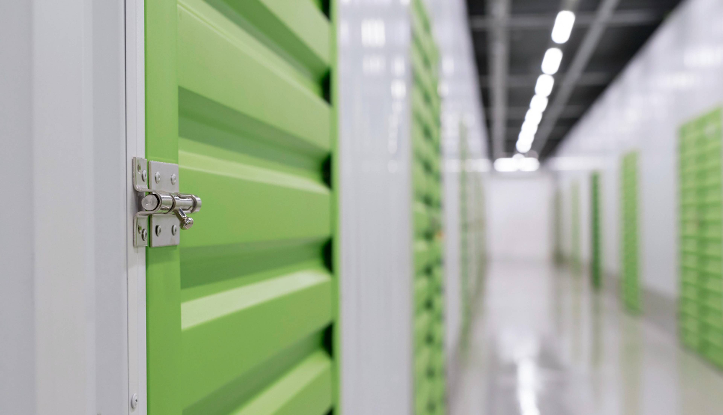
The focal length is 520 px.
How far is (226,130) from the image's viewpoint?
83 cm

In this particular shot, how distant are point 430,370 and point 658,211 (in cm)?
584

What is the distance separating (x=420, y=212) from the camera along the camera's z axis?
257 centimetres

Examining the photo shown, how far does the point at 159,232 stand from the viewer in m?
0.61

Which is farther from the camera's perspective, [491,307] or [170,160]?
[491,307]

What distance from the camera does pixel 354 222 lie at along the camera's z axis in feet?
5.06

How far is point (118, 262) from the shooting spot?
550mm

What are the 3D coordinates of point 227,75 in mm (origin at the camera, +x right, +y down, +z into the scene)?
(-205, -202, 795)

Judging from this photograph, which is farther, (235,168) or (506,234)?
(506,234)

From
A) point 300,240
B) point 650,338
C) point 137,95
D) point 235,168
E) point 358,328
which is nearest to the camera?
point 137,95

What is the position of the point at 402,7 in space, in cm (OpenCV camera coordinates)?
(17, -82, 213)

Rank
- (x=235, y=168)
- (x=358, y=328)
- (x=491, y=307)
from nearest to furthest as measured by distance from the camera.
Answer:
(x=235, y=168) → (x=358, y=328) → (x=491, y=307)

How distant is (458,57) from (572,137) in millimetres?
11153

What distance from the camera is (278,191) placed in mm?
975

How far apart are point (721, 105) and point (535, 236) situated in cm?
1618

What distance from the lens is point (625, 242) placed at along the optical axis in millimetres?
9242

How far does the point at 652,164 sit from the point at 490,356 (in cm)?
419

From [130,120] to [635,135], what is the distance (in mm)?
9519

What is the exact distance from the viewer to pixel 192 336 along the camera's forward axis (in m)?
0.69

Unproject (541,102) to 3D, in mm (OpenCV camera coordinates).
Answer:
(4148, -2423, 11984)

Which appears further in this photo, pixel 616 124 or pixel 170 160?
pixel 616 124

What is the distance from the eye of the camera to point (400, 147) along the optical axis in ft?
6.93

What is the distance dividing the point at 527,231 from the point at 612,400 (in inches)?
691
